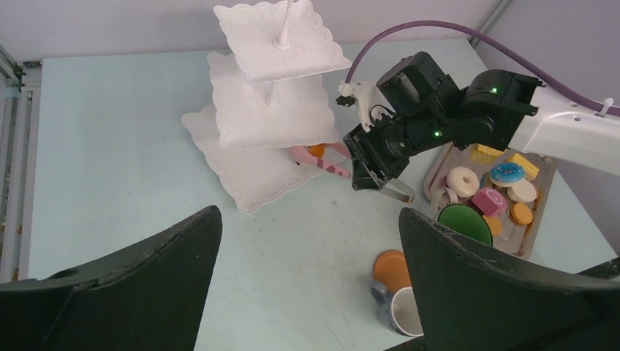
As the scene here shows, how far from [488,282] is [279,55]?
392 millimetres

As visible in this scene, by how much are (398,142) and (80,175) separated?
0.534 m

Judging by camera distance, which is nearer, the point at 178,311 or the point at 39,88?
the point at 178,311

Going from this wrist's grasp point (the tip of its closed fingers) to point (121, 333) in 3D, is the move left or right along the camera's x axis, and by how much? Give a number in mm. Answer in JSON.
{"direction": "left", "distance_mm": 40}

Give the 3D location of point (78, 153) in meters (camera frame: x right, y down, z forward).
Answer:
(-0.418, -0.042, 0.556)

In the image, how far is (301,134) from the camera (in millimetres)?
508

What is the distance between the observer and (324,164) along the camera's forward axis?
22.19 inches

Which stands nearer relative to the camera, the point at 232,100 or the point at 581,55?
the point at 232,100

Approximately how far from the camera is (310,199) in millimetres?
608

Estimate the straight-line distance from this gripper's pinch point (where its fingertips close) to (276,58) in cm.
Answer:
31.1

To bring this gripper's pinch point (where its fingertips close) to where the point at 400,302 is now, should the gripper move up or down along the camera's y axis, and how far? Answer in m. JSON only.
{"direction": "down", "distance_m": 0.179}

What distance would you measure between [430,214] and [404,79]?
14.29 inches

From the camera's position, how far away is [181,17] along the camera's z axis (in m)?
0.644

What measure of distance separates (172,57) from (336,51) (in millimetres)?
445

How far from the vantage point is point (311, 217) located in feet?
1.941

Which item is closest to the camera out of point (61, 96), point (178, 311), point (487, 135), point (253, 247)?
point (178, 311)

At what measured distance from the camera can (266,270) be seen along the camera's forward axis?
1.744 feet

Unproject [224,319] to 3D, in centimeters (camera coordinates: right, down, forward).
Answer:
(-13.7, 22.2, 48.5)

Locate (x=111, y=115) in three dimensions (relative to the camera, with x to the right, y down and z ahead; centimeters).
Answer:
(-38.8, -11.9, 60.3)

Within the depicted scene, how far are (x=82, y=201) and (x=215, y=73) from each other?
1.016 feet

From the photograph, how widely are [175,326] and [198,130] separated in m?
0.554

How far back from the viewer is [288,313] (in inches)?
19.98

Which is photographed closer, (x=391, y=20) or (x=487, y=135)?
(x=487, y=135)

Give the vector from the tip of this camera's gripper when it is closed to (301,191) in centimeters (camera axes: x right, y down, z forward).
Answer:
(-1.8, 1.2, 46.2)

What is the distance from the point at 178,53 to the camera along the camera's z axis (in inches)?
27.73

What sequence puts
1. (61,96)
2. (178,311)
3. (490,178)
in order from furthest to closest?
(490,178) > (61,96) > (178,311)

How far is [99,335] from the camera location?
0.207ft
